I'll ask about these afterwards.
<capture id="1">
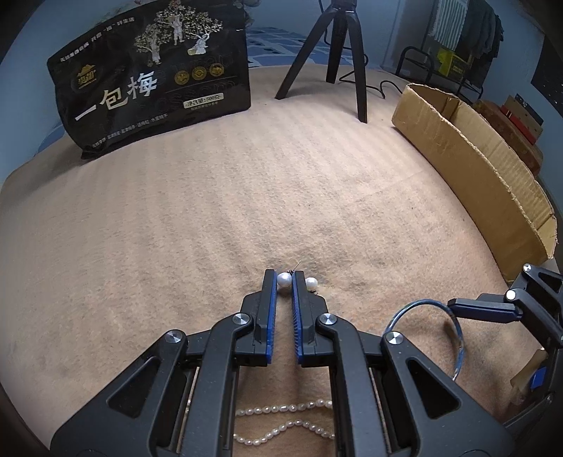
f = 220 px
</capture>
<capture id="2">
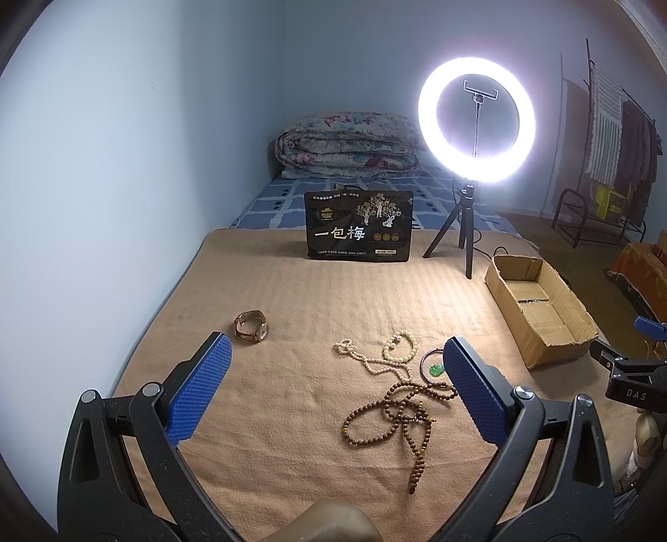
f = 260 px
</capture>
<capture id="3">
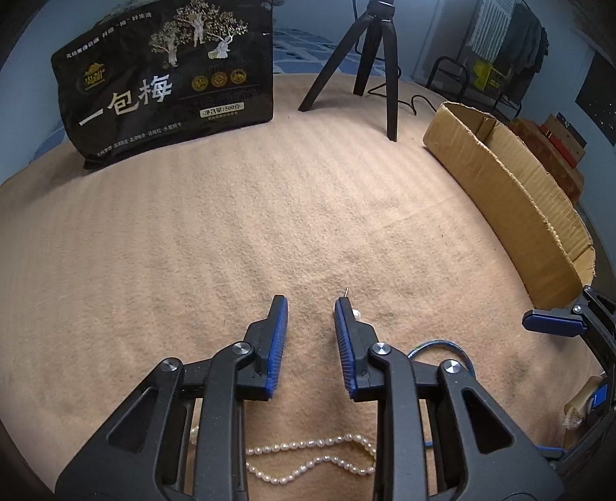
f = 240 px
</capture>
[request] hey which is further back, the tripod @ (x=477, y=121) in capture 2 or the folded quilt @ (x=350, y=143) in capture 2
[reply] the folded quilt
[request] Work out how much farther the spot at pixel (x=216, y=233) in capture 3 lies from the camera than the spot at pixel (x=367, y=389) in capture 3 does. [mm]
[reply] 89 millimetres
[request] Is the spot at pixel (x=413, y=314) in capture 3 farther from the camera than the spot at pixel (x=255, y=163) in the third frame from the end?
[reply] no
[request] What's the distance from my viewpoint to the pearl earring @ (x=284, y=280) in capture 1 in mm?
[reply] 123 millimetres
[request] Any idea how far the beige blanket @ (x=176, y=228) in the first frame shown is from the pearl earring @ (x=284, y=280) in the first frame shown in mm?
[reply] 85 millimetres
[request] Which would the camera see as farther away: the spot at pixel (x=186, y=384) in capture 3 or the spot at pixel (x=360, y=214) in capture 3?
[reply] the spot at pixel (x=360, y=214) in capture 3
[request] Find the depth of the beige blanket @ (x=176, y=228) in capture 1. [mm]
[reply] 143 millimetres
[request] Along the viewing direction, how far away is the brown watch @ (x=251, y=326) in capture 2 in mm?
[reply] 410 millimetres
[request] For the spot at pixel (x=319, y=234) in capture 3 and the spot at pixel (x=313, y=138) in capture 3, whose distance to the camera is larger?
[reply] the spot at pixel (x=313, y=138) in capture 3
